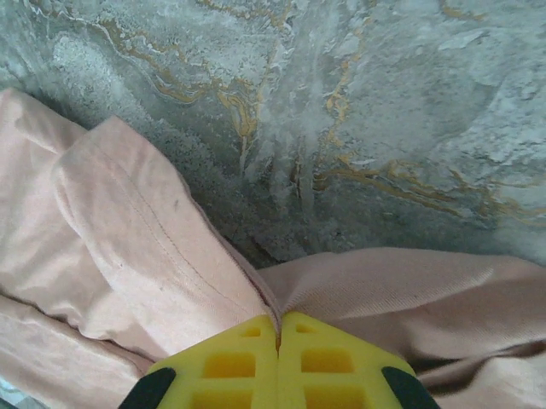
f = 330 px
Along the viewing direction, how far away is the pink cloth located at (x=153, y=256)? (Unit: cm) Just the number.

14.6

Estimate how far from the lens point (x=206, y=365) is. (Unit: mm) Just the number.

69

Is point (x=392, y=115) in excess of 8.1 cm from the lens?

Yes.

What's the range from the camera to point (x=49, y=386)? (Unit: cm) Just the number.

35.1

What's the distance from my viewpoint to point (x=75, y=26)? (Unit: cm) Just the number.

21.1

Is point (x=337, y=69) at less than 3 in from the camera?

No.

